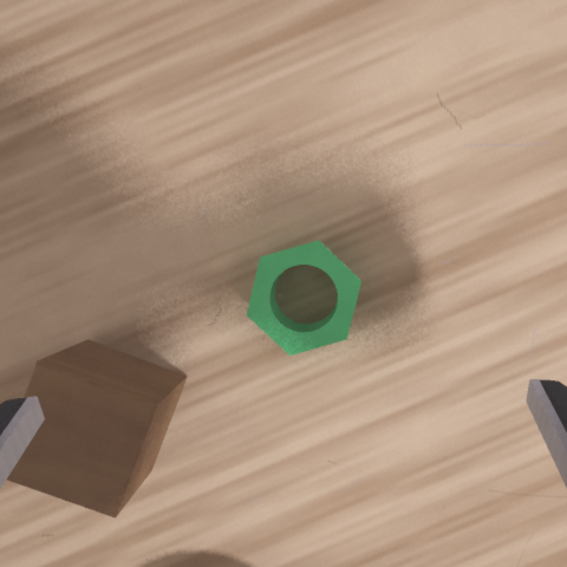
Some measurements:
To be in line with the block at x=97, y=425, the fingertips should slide 4.4 centimeters to the left.
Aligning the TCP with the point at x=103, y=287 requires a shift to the left.
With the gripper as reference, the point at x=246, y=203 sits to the left.
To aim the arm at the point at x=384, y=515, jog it 2.3 centimeters to the right and 6.1 centimeters down.
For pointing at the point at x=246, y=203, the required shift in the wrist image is up.
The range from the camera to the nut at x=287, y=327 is 14.5 centimeters.
